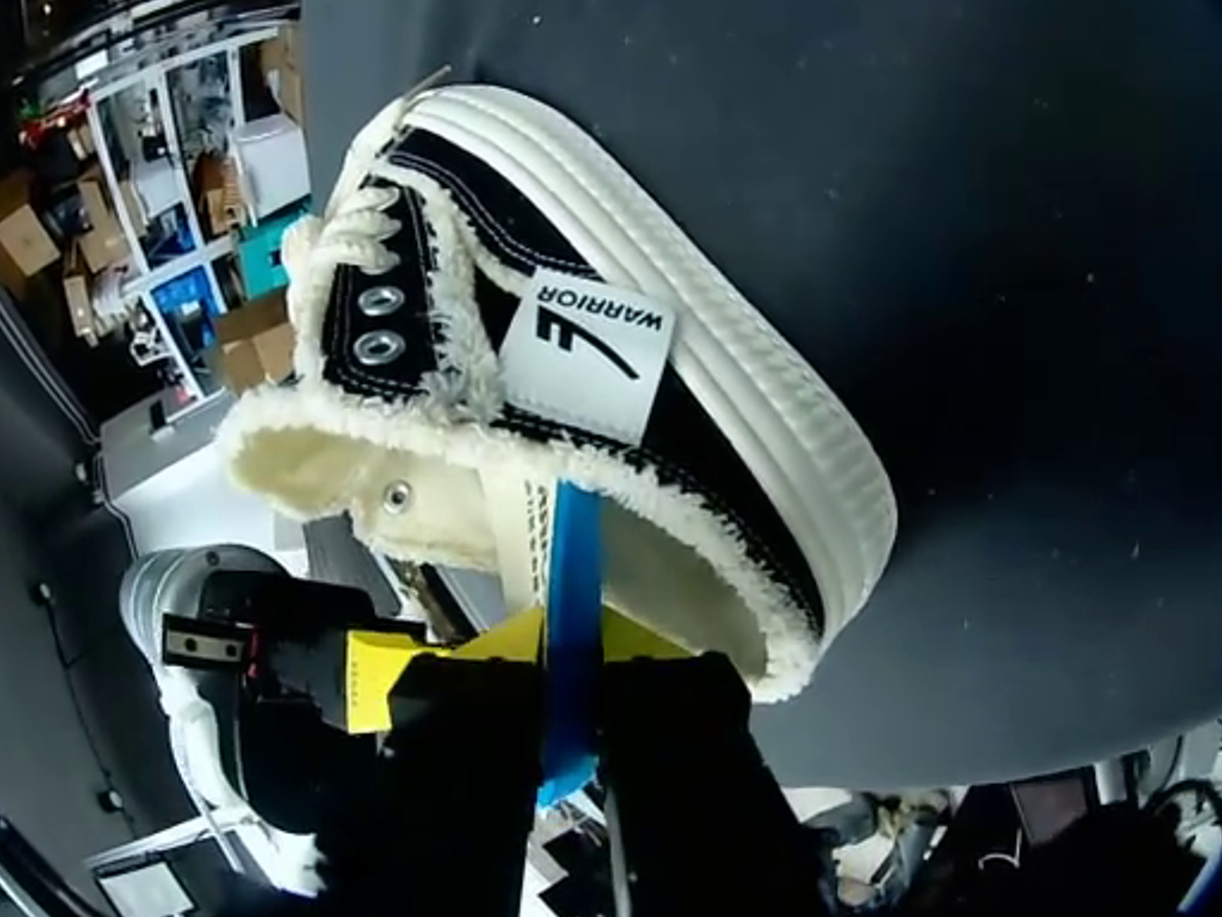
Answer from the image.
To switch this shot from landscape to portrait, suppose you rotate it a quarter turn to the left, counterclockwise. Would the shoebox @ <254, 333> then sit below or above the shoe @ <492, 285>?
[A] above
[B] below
B
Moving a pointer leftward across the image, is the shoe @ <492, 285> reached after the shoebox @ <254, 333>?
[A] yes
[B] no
B
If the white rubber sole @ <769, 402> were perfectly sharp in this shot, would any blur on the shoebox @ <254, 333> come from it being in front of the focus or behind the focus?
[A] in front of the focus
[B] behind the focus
B
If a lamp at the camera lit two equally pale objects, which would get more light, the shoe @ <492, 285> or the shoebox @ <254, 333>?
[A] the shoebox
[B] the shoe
B
